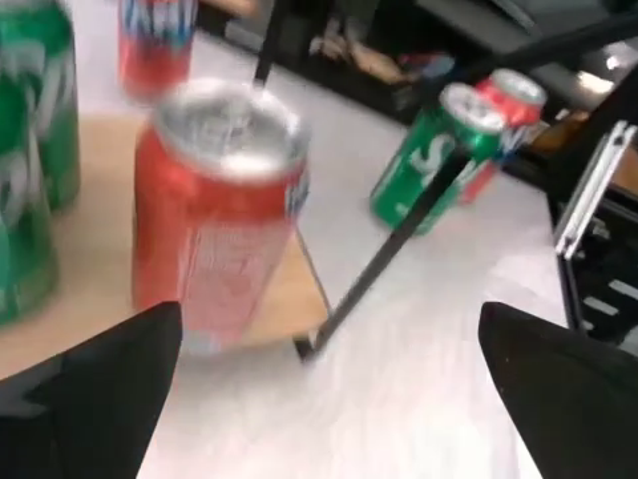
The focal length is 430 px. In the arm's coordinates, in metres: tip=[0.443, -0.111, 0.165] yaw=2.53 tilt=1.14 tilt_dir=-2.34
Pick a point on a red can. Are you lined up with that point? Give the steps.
Red can: pixel (215, 205)
Spot straight below the gripper: below the image
Offset right in the image ≈ -0.032 m
Offset up in the image ≈ 0.042 m
Image right, in the arm's axes = (cos(yaw), sin(yaw)) = (cos(2.53), sin(2.53)) = (-0.819, 0.574)
Image up, in the arm's axes = (-sin(yaw), cos(yaw)) = (-0.574, -0.819)
Move = offset right * image right + offset up * image up = -0.032 * (-0.819, 0.574) + 0.042 * (-0.574, -0.819) = (0.002, -0.053) m
Target = tip + move = (0.443, -0.111) + (0.002, -0.053) = (0.445, -0.164) m
Distance to move = sqrt(0.002^2 + (-0.053)^2) = 0.053 m
Lined up (within 0.02 m)? 0.053 >= 0.02, so no
